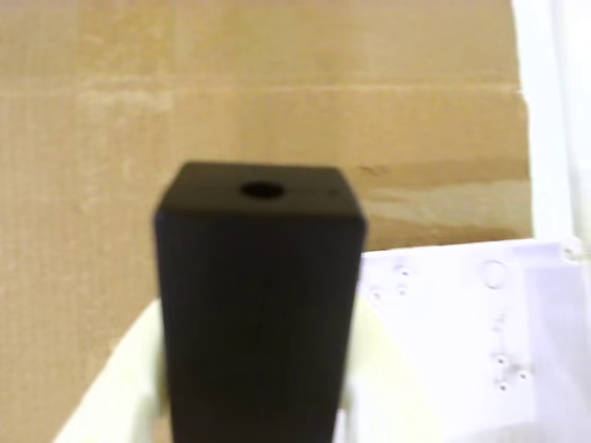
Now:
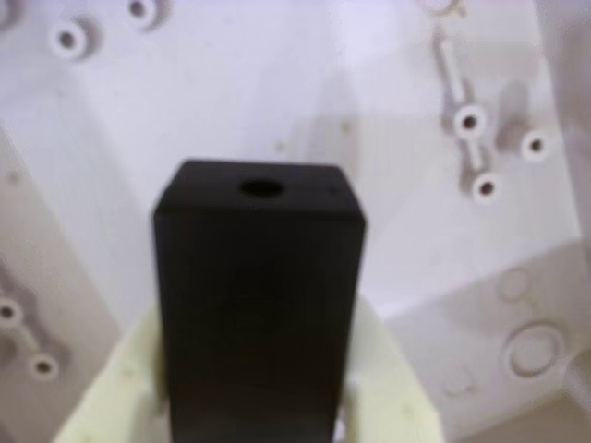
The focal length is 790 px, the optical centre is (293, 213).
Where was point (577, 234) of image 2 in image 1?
[532, 414]
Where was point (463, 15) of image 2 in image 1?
[503, 321]
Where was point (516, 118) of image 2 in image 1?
[516, 363]
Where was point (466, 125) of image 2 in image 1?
[498, 361]
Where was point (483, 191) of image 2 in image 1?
[500, 388]
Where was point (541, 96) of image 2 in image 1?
[526, 357]
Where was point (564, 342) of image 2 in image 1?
out of view
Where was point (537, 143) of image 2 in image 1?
[523, 374]
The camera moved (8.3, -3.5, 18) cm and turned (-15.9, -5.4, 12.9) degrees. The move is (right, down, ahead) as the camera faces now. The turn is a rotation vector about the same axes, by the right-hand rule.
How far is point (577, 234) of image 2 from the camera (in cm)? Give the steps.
Same point in image 1: (532, 414)
Lens distortion: small
Corrected for the turn = (532, 414) rotated by (15.9, 5.4, -12.9) degrees = (625, 128)
Shift in y = 128 − 234 = -106 px
Pixels from centre = 128 − 213 = -85 px
Depth = (focal length × move down − pixels from centre × move ahead) / shift = (790 × (-3.5) − (-85) × 18) / (-106) = (-2765 − (-1530)) / (-106) = -1235 / (-106) = 11.7 cm
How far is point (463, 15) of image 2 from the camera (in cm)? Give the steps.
Same point in image 1: (503, 321)
Lens distortion: small
Corrected for the turn = (503, 321) rotated by (15.9, 5.4, -12.9) degrees = (582, 41)
Shift in x = 582 − 463 = 119 px
Pixels from centre = 582 − 293 = 289 px
Depth = (focal length × move right − pixels from centre × move ahead) / shift = (790 × 8.3 − 289 × 18) / 119 = (6557 − 5202) / 119 = 1355 / 119 = 11.4 cm
